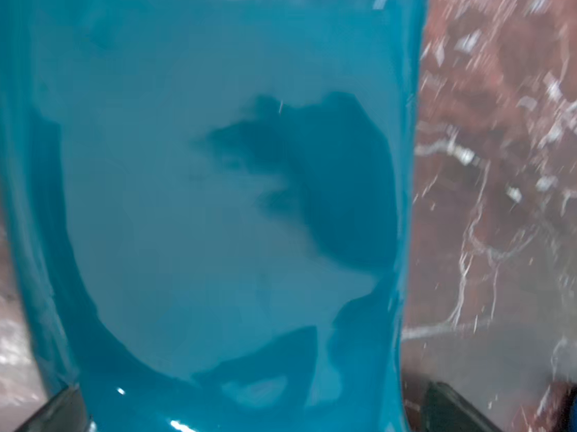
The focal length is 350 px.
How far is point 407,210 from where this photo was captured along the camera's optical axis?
0.634 feet

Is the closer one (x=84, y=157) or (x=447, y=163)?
(x=84, y=157)

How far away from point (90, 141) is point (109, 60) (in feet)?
0.094

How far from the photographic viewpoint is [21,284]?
117 mm

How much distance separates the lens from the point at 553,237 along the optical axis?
0.839ft

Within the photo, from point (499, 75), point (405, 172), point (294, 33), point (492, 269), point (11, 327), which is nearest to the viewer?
point (11, 327)

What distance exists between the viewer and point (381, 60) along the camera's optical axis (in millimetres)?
172

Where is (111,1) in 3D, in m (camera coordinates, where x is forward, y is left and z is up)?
(0.117, 0.064, 0.073)

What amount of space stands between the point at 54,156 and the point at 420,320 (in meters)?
0.198

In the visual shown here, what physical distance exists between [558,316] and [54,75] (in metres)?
0.335

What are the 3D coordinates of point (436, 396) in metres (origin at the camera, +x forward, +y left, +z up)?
(0.095, -0.037, -0.043)

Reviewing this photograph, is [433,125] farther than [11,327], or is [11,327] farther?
[433,125]

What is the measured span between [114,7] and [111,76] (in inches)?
0.91

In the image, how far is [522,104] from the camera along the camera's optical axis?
22.4 cm

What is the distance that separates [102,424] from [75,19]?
0.476 feet

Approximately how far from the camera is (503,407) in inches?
10.13

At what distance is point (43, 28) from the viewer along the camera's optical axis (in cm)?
10.9

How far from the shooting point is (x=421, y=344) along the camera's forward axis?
0.697 feet

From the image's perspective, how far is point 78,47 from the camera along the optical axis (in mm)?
114

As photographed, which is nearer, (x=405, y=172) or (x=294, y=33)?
(x=294, y=33)

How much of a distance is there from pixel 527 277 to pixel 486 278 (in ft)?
0.129

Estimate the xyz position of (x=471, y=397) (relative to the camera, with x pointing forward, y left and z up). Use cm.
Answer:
(24.0, -11.5, -10.8)

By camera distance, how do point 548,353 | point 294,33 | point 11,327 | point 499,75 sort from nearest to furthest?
point 11,327, point 294,33, point 499,75, point 548,353
